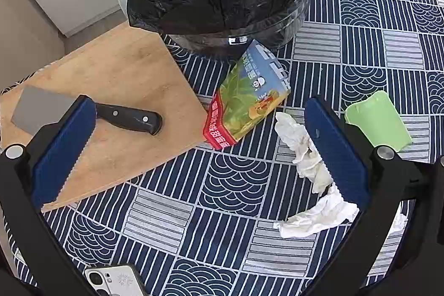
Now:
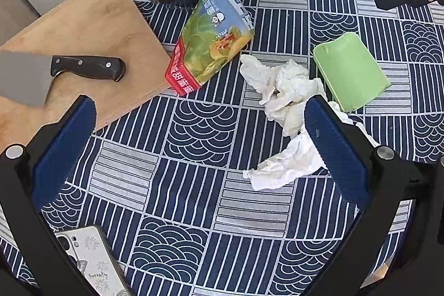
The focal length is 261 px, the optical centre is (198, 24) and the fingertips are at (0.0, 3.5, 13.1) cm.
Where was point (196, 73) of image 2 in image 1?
[234, 131]
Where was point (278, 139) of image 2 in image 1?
[308, 194]
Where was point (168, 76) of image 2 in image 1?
[206, 133]
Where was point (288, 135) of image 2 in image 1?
[317, 192]
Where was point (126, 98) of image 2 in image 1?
[162, 151]
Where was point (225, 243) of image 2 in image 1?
[251, 281]
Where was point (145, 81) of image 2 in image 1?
[180, 131]
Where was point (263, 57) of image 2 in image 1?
[296, 113]
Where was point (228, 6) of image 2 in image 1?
[269, 71]
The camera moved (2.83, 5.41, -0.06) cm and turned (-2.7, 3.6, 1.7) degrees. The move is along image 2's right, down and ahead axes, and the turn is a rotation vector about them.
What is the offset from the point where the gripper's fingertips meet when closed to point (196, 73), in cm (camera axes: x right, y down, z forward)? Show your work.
Match in image 1: (234, 131)
Lens distortion: too large to triangulate
Estimated depth ≈ 28.6 cm
Right of the camera = (x - centre x) × depth / focal length = (196 - 198) × 28.6 / 261 = -0.2 cm
Down from the camera = (y - centre y) × depth / focal length = (73 - 24) × 28.6 / 261 = 5.4 cm
From the fingertips = (right, down, depth) - fingertips = (-0.2, 5.4, 28.6) - (0.0, 3.5, 13.1) = (-0.2, 1.9, 15.5) cm
Is that point where the fingertips would close? no
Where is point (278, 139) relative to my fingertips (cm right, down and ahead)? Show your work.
Match in image 1: (308, 194)
Lens distortion: too large to triangulate
Estimated depth ≈ 25.1 cm
Right of the camera ≈ 8.6 cm
Down from the camera ≈ 12.3 cm
From the fingertips = (right, down, depth) - fingertips = (8.6, 12.3, 25.1) - (0.0, 3.5, 13.1) = (8.6, 8.8, 12.0) cm
Is that point where the fingertips would close? no
